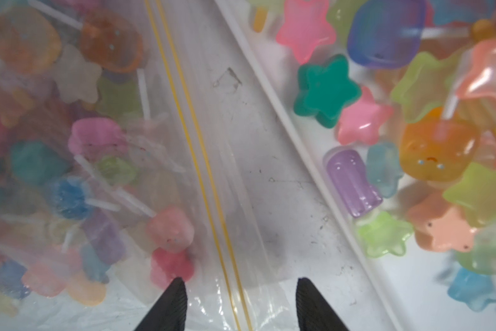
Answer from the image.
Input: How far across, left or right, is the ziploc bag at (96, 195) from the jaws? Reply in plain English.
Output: 0.075 meters left, approximately.
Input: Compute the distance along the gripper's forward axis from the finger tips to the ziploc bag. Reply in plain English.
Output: 0.028 meters from the fingertips.
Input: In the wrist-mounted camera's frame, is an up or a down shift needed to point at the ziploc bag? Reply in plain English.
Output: I'd say up.
